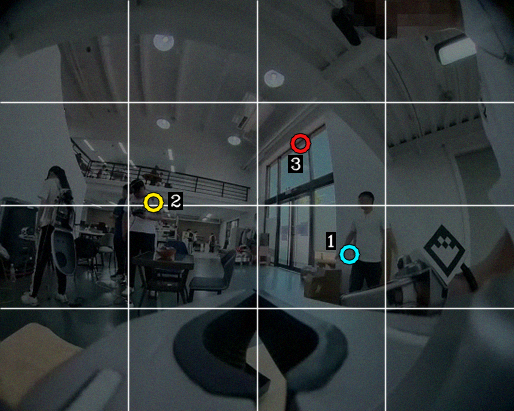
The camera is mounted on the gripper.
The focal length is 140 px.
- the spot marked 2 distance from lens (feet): 5.5
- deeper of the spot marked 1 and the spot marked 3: spot marked 3
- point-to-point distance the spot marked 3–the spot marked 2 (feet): 15.3
